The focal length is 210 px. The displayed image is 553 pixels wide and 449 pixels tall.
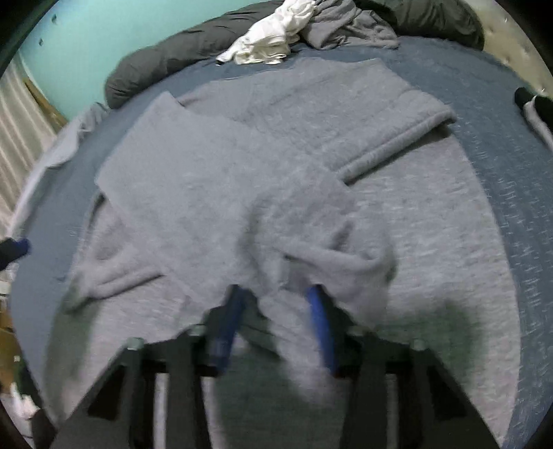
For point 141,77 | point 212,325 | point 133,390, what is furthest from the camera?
point 141,77

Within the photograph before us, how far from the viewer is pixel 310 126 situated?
0.649 ft

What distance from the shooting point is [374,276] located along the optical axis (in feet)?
0.37

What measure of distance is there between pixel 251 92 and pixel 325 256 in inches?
11.56

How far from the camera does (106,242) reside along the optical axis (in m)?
0.21

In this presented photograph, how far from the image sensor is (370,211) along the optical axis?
13.7cm

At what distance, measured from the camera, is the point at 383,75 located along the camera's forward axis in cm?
21.1

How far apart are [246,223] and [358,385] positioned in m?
0.12

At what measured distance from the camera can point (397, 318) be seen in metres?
0.10

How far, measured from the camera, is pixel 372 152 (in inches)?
5.96

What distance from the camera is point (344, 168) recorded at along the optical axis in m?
0.15

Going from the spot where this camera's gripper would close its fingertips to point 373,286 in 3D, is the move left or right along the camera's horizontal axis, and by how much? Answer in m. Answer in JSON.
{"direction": "right", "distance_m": 0.056}

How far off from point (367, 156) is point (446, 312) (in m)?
0.13

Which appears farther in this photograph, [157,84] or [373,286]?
[157,84]

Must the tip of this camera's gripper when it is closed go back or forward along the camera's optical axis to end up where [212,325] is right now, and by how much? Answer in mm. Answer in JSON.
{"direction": "back", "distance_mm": 49}

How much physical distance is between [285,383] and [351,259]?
83mm

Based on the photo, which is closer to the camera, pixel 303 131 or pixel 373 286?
pixel 373 286

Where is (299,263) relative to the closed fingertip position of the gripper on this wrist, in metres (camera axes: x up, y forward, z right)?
(0.018, 0.003, 0.014)

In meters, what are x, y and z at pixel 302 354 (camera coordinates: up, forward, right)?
(-0.067, 0.104, 0.015)

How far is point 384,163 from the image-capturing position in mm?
156

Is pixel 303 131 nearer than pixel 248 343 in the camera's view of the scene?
No

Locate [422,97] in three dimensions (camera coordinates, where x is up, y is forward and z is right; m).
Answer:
(0.161, 0.165, 0.173)

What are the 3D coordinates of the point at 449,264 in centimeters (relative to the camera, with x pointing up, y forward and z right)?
(-1.9, 10.1, 11.2)

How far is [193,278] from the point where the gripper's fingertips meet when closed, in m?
0.06

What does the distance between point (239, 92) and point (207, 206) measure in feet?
0.82

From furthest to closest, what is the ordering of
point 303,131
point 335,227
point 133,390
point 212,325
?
1. point 303,131
2. point 335,227
3. point 212,325
4. point 133,390

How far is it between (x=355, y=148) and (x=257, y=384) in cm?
18.9
